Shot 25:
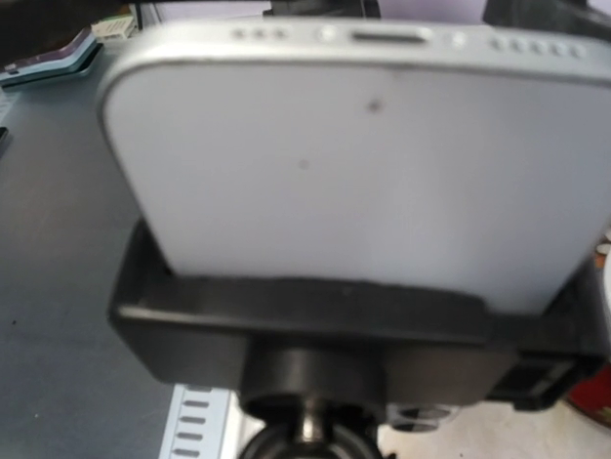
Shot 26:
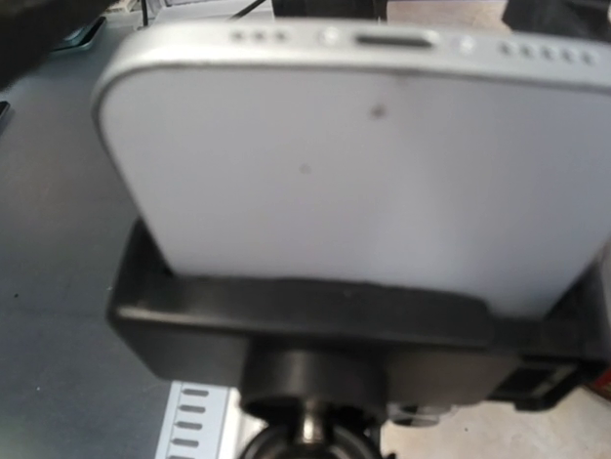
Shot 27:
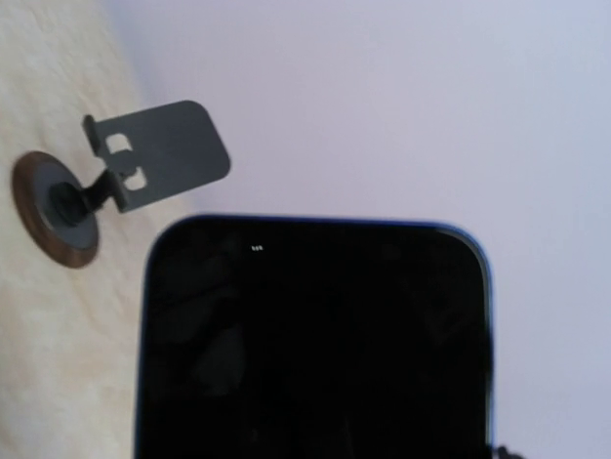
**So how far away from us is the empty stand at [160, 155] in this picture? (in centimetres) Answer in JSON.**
{"result_cm": 34}

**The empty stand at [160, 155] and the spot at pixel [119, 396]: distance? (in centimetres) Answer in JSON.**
{"result_cm": 17}

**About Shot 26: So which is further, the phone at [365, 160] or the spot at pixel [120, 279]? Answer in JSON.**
{"result": "spot at pixel [120, 279]"}

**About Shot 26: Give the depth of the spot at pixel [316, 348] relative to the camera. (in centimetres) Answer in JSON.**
{"result_cm": 7}

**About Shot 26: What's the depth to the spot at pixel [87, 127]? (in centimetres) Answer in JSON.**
{"result_cm": 48}

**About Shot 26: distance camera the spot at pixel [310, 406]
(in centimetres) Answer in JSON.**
{"result_cm": 7}

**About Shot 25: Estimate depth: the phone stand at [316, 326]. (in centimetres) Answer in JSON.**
{"result_cm": 7}

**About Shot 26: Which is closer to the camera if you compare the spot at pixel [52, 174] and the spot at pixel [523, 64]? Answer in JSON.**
{"result": "spot at pixel [523, 64]"}

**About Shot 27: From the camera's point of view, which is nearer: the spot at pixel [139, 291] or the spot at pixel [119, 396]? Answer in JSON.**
{"result": "spot at pixel [119, 396]"}

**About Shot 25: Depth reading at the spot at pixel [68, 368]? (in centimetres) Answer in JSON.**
{"result_cm": 34}

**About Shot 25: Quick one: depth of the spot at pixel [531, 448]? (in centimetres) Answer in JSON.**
{"result_cm": 26}

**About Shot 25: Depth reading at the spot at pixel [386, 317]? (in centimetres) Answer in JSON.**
{"result_cm": 7}

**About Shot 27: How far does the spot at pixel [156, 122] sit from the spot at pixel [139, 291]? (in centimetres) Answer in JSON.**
{"result_cm": 16}

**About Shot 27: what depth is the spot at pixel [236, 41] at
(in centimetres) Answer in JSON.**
{"result_cm": 67}

